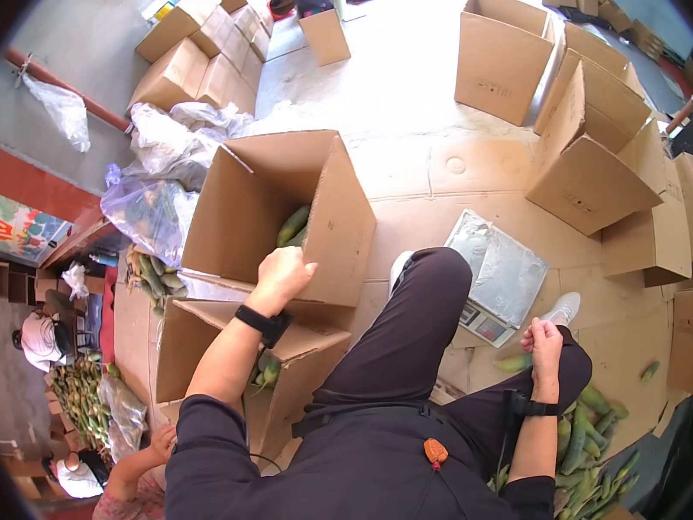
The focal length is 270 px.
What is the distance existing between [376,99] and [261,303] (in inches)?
43.34

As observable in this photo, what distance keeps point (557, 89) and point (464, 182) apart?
54.3cm

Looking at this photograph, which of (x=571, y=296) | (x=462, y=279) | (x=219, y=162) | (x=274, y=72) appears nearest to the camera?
(x=462, y=279)

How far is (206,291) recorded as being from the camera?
817 millimetres

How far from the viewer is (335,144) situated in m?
0.468

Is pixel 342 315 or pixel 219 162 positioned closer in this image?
pixel 219 162

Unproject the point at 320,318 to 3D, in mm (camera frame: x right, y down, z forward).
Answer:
(-84, 191, 861)

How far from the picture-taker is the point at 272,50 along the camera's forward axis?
4.540ft

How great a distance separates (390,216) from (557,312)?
0.668 m

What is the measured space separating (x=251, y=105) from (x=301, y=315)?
3.817 feet

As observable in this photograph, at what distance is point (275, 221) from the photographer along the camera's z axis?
0.881 m

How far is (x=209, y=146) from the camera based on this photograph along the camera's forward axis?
2.995 feet

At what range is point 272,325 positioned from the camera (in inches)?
14.01

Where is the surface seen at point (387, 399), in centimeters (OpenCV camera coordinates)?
(6.8, 23.4, 40.0)

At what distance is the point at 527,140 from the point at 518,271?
616mm

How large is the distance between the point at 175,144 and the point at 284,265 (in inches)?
30.85

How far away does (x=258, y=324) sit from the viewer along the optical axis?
340 mm

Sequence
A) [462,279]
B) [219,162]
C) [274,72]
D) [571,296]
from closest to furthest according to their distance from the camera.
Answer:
[462,279]
[219,162]
[571,296]
[274,72]

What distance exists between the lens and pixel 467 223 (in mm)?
750

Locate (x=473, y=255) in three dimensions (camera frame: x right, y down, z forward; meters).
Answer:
(0.373, -0.012, 0.725)

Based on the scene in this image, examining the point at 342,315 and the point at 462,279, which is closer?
the point at 462,279

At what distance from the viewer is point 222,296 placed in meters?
0.866

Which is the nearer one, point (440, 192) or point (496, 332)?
point (496, 332)
